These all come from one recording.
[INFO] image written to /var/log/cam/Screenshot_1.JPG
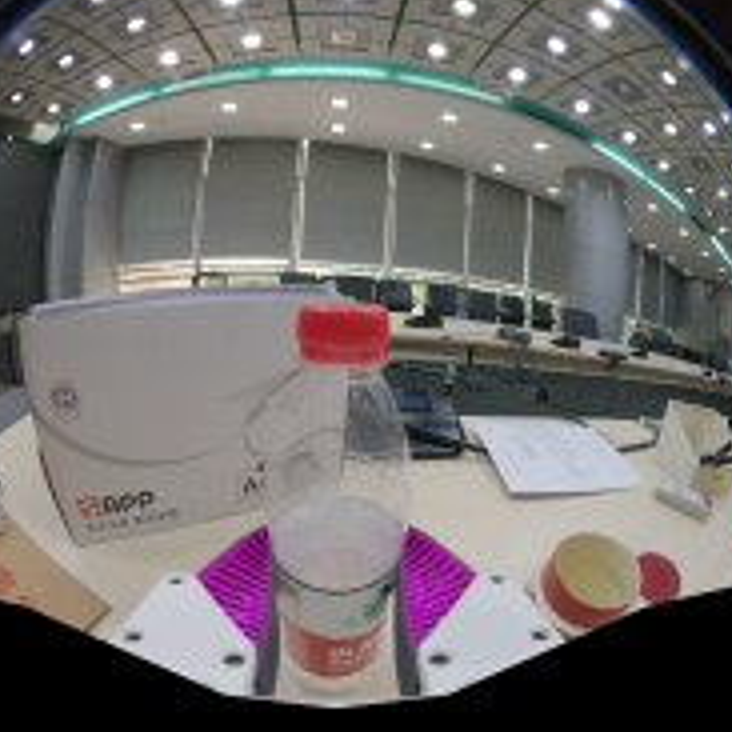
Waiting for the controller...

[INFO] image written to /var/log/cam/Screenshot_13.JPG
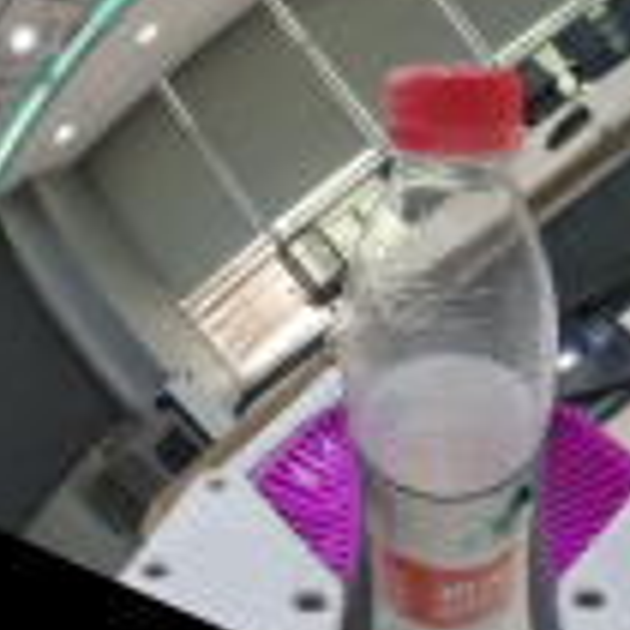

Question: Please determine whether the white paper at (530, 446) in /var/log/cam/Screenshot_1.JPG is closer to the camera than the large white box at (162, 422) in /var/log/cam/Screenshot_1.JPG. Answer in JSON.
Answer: {"result": false}

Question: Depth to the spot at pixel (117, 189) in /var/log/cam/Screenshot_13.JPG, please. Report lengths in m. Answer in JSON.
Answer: {"result_m": 5.186}

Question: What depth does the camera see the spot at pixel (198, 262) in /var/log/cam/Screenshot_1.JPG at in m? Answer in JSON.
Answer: {"result_m": 4.341}

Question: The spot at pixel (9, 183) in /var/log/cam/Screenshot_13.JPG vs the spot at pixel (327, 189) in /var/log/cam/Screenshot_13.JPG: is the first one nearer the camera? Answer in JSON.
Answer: {"result": true}

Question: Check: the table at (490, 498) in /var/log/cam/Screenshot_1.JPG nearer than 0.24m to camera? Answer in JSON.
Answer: {"result": false}

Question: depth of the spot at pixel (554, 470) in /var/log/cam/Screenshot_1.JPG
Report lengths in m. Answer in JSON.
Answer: {"result_m": 0.441}

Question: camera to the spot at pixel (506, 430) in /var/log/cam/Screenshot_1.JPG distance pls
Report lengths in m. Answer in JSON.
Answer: {"result_m": 0.555}

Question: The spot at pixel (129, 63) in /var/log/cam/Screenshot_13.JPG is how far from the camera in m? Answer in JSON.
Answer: {"result_m": 3.884}

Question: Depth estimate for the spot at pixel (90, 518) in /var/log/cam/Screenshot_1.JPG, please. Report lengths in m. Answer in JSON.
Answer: {"result_m": 0.213}

